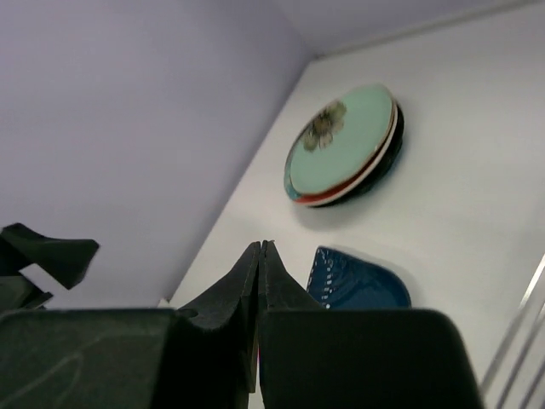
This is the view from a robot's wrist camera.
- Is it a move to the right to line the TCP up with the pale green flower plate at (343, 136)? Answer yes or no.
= yes
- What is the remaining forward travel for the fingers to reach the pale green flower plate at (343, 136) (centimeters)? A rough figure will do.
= 35
